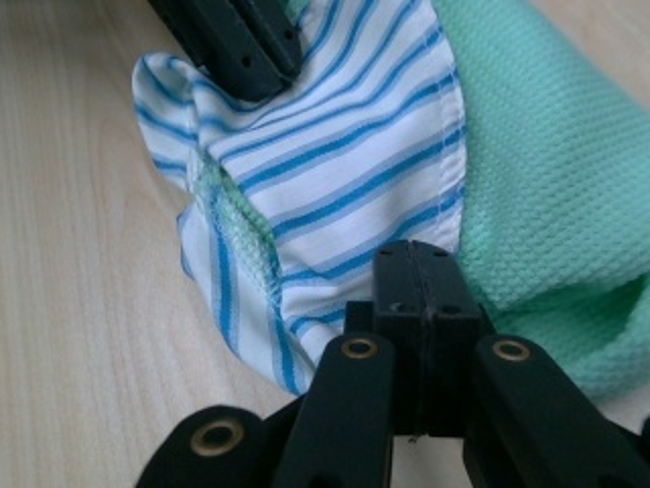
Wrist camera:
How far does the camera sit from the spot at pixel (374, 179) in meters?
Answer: 0.10 m
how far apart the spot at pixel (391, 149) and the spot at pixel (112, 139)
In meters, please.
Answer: 0.13 m
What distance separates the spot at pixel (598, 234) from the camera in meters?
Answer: 0.10 m
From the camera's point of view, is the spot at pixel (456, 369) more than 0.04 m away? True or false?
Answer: True
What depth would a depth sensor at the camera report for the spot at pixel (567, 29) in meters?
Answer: 0.16 m
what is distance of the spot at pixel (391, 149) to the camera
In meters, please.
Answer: 0.10 m
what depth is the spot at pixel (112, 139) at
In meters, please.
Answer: 0.18 m
